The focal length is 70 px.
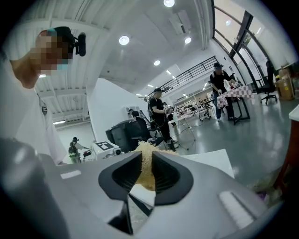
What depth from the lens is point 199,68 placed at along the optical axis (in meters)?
4.12

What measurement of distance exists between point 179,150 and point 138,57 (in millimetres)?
6332

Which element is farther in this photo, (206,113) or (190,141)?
(206,113)

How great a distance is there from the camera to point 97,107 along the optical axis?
5.496 ft

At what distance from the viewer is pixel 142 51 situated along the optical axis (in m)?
4.10

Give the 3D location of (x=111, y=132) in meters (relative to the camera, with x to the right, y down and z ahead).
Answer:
(-1.035, 0.443, 1.840)

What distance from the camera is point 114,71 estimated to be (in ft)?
16.93

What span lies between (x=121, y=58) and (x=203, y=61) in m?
6.32

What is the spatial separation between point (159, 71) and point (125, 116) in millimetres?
5809

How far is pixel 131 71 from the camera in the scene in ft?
18.84

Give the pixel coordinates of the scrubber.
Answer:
[147, 158]

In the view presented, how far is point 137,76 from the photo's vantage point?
21.386 ft

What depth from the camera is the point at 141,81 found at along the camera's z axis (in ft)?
23.40

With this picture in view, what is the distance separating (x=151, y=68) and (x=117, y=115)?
5533 millimetres

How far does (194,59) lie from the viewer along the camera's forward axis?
13.828 ft

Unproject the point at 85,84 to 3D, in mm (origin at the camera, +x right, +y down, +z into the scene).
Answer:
(-1959, -1001, 1678)

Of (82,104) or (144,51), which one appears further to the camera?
(144,51)

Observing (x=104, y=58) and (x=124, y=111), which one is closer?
(x=104, y=58)
